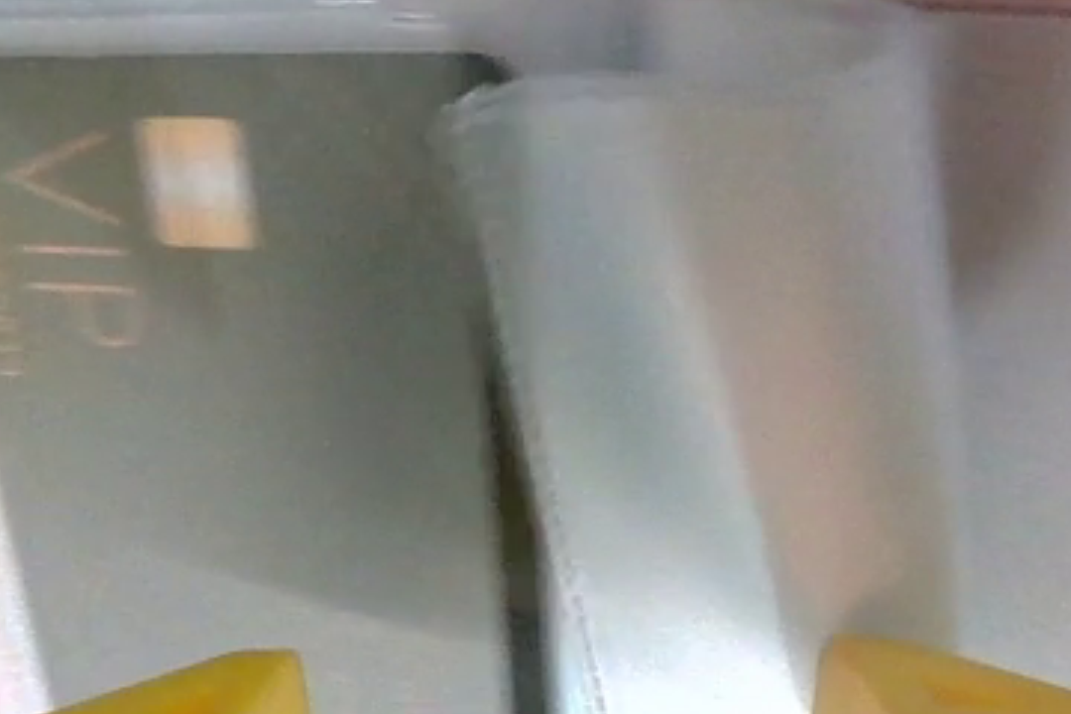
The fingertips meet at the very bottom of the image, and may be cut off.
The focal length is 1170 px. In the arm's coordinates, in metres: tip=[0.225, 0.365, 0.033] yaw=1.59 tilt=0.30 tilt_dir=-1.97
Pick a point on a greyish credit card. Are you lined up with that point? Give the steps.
Greyish credit card: at (212, 272)
Where the gripper would land: (592, 631)
Offset right in the image ~ -0.034 m
Offset up in the image ~ 0.031 m
Image right, in the arm's axes = (cos(yaw), sin(yaw)) = (cos(1.59), sin(1.59)) = (-0.019, 1.000)
Image up, in the arm's axes = (-sin(yaw), cos(yaw)) = (-1.000, -0.019)
Move = offset right * image right + offset up * image up = -0.034 * (-0.019, 1.000) + 0.031 * (-1.000, -0.019) = (-0.030, -0.035) m
Goal = tip + move = (0.225, 0.365) + (-0.030, -0.035) = (0.195, 0.330) m
Distance to move = sqrt((-0.030)**2 + (-0.035)**2) = 0.046 m
Lined up (within 0.02 m)? 0.046 >= 0.02, so no
